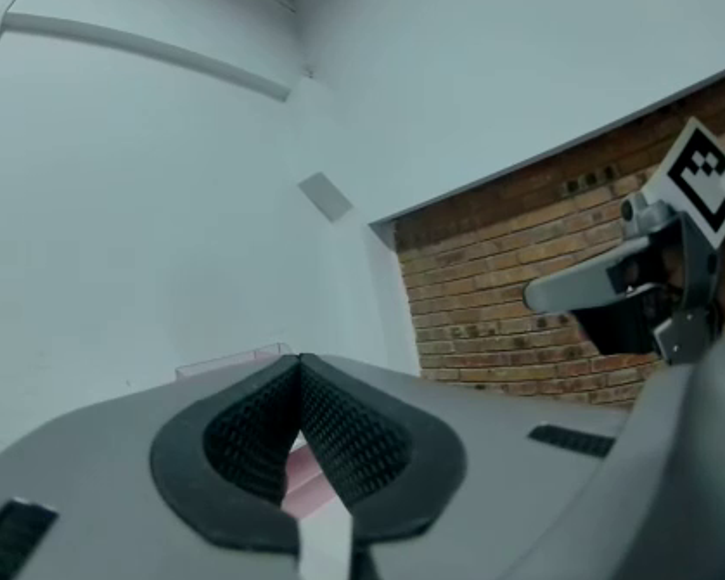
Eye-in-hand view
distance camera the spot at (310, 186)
The camera is separated from the spot at (310, 186) by 0.95 m.
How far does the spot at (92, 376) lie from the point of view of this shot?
From where the picture was taken, the spot at (92, 376) is about 0.40 m away.
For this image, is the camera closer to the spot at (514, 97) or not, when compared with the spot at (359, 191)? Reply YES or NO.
YES
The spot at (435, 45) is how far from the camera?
The spot at (435, 45) sits 0.72 m from the camera.
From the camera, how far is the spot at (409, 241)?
From the viewpoint of this photo, the spot at (409, 241) is 1.11 m away.
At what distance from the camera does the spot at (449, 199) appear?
In camera coordinates, the spot at (449, 199) has a depth of 0.98 m.
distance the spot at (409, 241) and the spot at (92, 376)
A string stretched from the spot at (409, 241) to the spot at (92, 376) would measure 1.14 m.
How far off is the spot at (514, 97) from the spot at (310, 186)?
The actual distance between the spot at (310, 186) and the spot at (514, 97) is close to 0.78 m.
